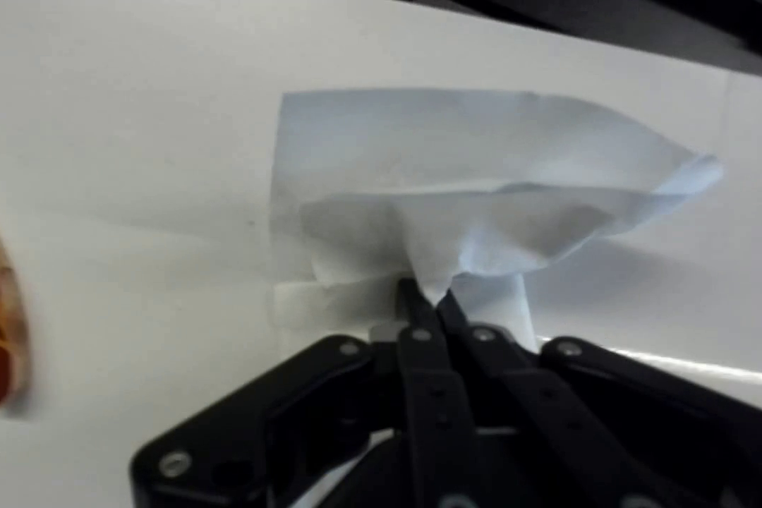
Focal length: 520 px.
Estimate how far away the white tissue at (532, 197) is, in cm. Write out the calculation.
Physical size ≈ 14.1 cm
Opposite edges: (271, 211), (704, 189)
Size in pixels = √((704 - 271)² + (211 - 189)²) = 434 px
Depth = focal length · physical size / size in pixels = 520 · 14.1 / 434 = 16.9 cm
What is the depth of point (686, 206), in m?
0.18
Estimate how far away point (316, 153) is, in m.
0.16
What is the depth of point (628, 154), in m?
0.16
